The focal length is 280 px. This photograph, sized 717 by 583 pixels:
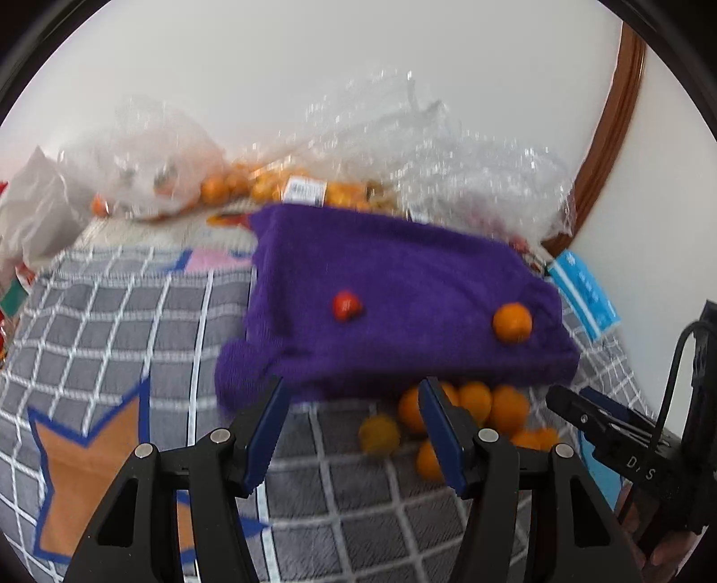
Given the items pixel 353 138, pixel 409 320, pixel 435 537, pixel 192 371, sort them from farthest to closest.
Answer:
pixel 353 138
pixel 409 320
pixel 192 371
pixel 435 537

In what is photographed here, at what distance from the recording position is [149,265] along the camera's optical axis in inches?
8.48

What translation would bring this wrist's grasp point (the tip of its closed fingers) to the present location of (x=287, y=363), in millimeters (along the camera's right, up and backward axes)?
(-38, 5, -21)

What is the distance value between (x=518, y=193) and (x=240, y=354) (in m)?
0.39

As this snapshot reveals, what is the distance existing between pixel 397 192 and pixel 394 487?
0.34m

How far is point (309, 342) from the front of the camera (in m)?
0.20

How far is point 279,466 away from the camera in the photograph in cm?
14.1

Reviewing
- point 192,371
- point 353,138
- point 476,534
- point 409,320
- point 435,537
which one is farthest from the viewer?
point 353,138

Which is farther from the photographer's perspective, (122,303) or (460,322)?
(460,322)

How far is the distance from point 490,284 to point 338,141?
276 mm

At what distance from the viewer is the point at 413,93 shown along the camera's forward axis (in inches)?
10.03

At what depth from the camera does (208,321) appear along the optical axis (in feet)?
0.64

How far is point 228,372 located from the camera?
13.7cm

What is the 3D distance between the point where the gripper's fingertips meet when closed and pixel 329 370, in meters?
0.03

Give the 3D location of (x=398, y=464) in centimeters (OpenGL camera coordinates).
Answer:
(2.9, -10.1, -16.0)

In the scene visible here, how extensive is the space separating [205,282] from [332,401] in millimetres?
153

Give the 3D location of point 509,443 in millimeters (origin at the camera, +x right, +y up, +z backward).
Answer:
(46, -40, -66)

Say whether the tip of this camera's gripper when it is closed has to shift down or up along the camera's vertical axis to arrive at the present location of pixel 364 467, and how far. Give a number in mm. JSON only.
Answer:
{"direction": "down", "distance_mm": 63}

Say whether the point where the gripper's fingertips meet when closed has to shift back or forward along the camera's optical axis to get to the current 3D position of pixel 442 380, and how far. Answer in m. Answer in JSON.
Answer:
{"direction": "forward", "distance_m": 0.052}

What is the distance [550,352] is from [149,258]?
0.45 m

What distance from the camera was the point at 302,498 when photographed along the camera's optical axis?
129mm

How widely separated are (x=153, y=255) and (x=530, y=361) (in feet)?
1.24

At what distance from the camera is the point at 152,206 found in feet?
0.76

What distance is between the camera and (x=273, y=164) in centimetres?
32.2

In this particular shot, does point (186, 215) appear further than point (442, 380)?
Yes

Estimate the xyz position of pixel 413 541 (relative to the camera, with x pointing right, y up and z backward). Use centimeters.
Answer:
(3.6, -14.0, -12.1)

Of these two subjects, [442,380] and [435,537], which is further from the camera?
[442,380]
